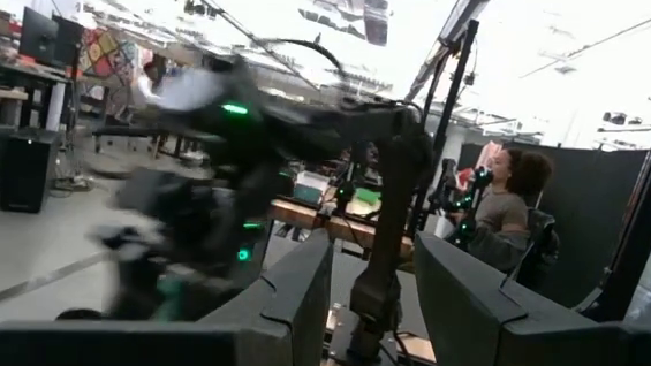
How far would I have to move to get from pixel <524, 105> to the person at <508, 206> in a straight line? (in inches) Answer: 127.3 in
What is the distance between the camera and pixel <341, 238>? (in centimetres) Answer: 168.5 cm
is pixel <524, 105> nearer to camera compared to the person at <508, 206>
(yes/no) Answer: No
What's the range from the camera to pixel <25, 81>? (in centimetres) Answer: 351.7 cm
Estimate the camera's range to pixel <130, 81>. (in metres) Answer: 5.088 m
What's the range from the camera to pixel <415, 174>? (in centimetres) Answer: 54.2 cm
